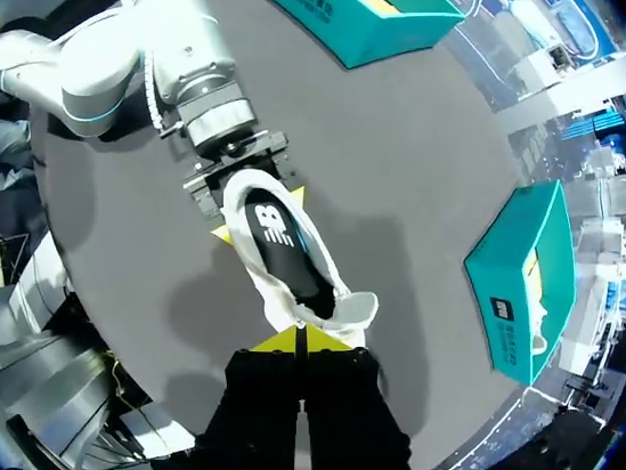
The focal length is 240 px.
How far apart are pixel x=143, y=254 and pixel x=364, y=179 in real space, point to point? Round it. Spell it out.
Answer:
Thirty-five centimetres
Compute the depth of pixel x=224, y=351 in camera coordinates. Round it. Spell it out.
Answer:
Thirty-one centimetres
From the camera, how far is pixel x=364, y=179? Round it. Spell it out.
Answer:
Thirty-six centimetres
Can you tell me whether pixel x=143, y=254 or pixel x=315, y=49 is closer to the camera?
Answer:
Pixel x=143, y=254
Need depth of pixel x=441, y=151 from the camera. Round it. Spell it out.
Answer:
Thirty-nine centimetres
